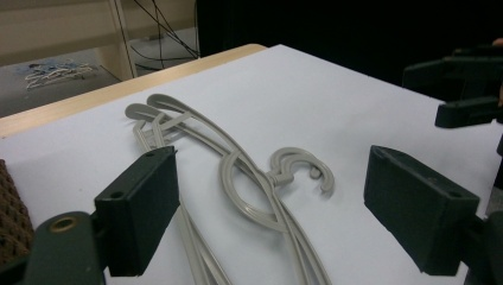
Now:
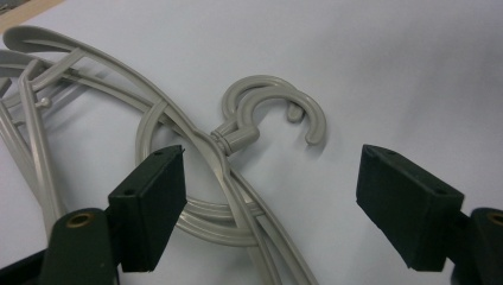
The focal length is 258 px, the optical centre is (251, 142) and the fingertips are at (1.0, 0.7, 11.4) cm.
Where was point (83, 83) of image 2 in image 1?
[185, 131]
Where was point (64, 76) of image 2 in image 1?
[176, 126]
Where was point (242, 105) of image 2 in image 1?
[284, 161]
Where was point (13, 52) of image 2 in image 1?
[150, 107]
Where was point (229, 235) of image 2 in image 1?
[272, 224]
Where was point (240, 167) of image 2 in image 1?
[280, 196]
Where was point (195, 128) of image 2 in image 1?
[257, 168]
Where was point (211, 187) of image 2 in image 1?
[263, 201]
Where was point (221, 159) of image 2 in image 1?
[271, 186]
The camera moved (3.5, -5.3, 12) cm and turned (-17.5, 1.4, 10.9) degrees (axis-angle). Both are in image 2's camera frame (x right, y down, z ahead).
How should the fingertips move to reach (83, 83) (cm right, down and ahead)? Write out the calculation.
Same point in image 1: (185, 131)
Lens distortion: small
With the camera's turn undone = (185, 131) rotated by (17.5, -1.4, -10.9) degrees = (166, 63)
Parallax in x = 166 - 83 = 83 px
Pixels from centre = 166 - 251 = -85 px
Depth = (focal length × move right - pixels from centre × move ahead) / parallax = (258 × 3.5 - (-85) × 12) / 83 = (903 - (-1020)) / 83 = 1923 / 83 = 23.2 cm
Right of the camera ≈ -15.3 cm
Down from the camera ≈ -5.3 cm
Offset = (right, down, depth) - fingertips = (-15.3, -5.3, 23.2) - (1.0, 0.7, 11.4) = (-16.3, -6.0, 11.8) cm
Between the fingers? no
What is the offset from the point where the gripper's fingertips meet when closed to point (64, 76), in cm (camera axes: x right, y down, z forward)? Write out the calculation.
Same point in image 1: (176, 126)
Lens distortion: small
With the camera's turn undone = (176, 126) rotated by (17.5, -1.4, -10.9) degrees = (155, 59)
Parallax in x = 155 - 64 = 91 px
Pixels from centre = 155 - 251 = -96 px
Depth = (focal length × move right - pixels from centre × move ahead) / parallax = (258 × 3.5 - (-96) × 12) / 91 = (903 - (-1152)) / 91 = 2055 / 91 = 22.6 cm
Right of the camera ≈ -16.6 cm
Down from the camera ≈ -5.8 cm
Offset = (right, down, depth) - fingertips = (-16.6, -5.8, 22.6) - (1.0, 0.7, 11.4) = (-17.6, -6.5, 11.2) cm
Between the fingers? no
